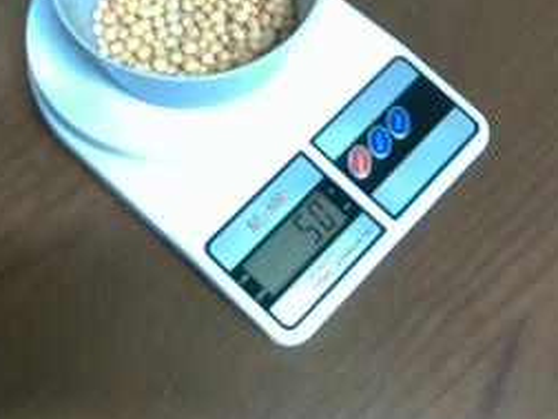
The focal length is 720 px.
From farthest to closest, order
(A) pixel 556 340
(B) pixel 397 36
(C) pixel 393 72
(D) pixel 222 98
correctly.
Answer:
(B) pixel 397 36 > (C) pixel 393 72 > (A) pixel 556 340 > (D) pixel 222 98

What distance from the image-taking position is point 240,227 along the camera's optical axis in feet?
1.088

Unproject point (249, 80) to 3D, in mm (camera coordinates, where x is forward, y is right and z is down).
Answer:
(306, -13, -54)

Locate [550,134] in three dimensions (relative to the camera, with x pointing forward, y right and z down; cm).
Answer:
(38.3, 13.8, -3.8)

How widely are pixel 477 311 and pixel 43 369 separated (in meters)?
0.205

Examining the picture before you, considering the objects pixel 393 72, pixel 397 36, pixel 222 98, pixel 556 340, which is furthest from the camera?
pixel 397 36

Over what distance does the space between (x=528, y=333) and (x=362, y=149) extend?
0.380 ft

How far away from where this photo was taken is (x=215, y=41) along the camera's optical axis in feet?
1.093

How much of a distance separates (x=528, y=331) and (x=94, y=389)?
20.3 cm

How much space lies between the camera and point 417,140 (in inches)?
14.06

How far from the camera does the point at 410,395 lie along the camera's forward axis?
0.329m

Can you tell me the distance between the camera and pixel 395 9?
40.7 centimetres

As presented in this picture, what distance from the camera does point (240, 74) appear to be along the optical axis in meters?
0.293

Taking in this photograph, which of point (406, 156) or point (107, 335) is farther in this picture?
point (406, 156)

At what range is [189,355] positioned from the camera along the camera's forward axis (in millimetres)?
330

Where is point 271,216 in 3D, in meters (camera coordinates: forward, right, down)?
(0.336, -0.004, 0.003)

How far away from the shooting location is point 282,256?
331mm

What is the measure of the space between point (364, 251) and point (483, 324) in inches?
2.62

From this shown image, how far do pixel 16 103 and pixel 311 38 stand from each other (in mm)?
158

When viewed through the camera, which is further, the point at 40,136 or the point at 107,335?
the point at 40,136

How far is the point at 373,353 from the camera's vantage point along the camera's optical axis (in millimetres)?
335

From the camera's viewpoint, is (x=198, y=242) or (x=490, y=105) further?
(x=490, y=105)

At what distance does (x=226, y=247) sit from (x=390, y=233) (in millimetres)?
77
